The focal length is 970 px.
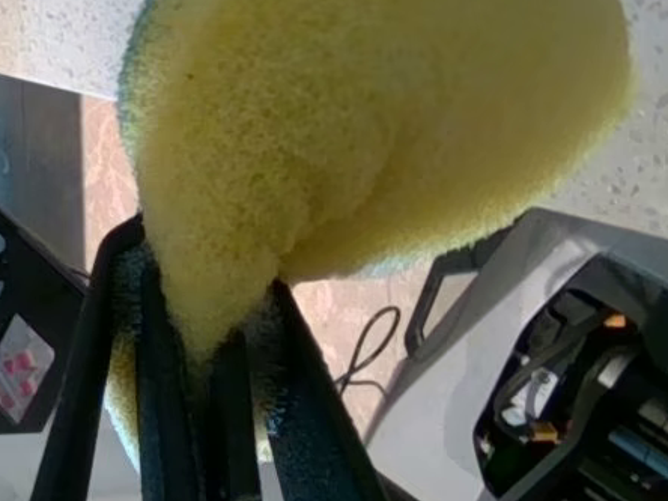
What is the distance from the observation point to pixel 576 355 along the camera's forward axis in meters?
1.137

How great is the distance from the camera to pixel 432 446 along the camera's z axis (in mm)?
1235

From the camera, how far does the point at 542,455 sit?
1.174 metres

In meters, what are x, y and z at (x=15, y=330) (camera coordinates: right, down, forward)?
(-0.212, 0.053, 0.623)

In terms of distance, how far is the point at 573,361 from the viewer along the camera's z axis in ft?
3.738

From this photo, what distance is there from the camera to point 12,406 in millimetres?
621

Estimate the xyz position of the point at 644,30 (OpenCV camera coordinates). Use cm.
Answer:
(9.2, -6.8, 33.5)

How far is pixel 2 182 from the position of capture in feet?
7.114

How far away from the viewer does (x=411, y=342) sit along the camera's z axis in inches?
49.45

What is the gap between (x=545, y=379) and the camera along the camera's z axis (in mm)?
1158

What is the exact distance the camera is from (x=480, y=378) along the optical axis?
1182 millimetres

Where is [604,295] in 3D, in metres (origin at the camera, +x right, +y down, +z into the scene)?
(0.266, 0.048, 1.092)
